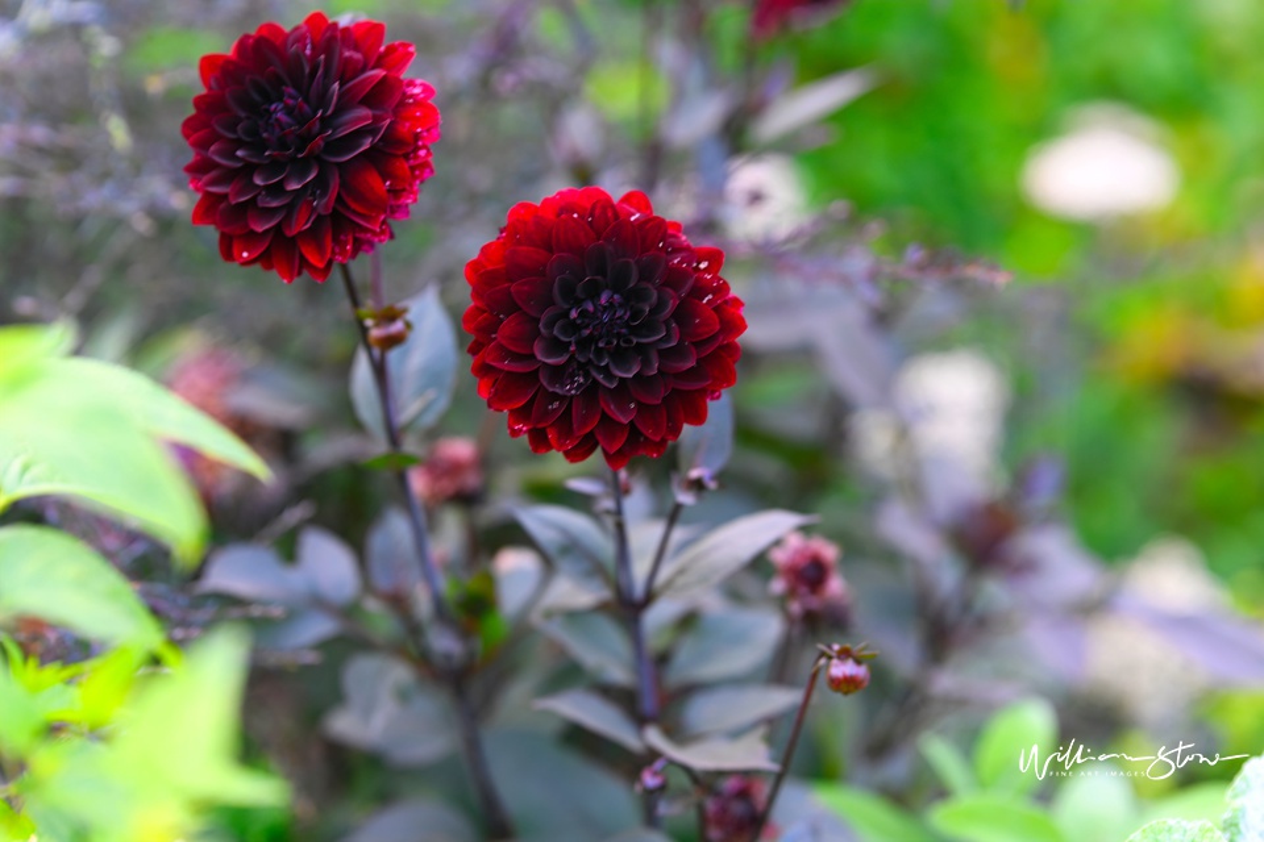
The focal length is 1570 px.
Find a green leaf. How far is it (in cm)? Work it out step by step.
Pixel: (724, 551)
Edges: (655, 590), (810, 516)
Apparent size = sqrt((810 - 655)^2 + (590 - 516)^2) = 172 px
Real size ≈ 6.2 cm
Depth = focal length * real size / apparent size = 1570 * 6.2 / 172 = 56.6 cm
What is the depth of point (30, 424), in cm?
39.7
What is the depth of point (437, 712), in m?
0.723
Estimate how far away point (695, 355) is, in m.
0.483
